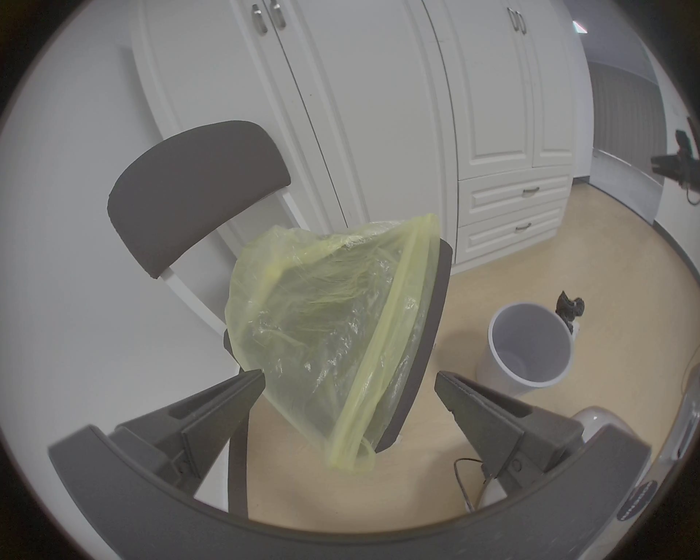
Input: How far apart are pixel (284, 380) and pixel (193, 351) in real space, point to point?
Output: approximately 23.2 in
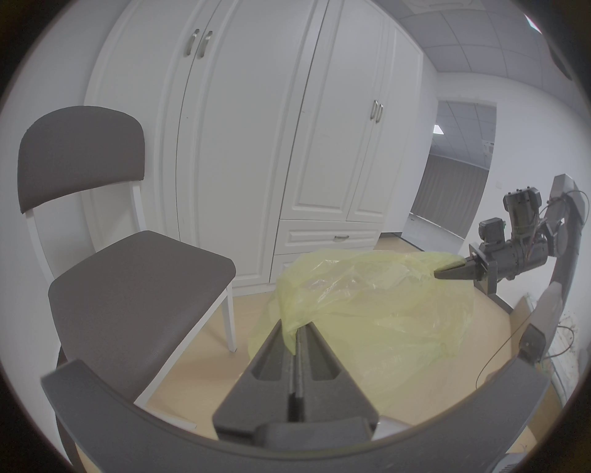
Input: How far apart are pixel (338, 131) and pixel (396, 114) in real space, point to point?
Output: approximately 18.0 in
